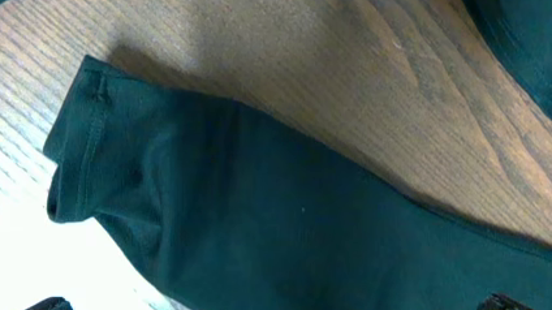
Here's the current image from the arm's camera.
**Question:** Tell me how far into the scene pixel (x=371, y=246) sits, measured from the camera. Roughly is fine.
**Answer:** 0.24 metres

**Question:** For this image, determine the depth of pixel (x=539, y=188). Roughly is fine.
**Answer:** 0.25 metres

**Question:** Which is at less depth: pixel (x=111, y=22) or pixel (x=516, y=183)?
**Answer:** pixel (x=111, y=22)

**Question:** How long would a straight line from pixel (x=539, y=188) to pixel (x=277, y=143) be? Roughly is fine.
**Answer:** 0.16 metres

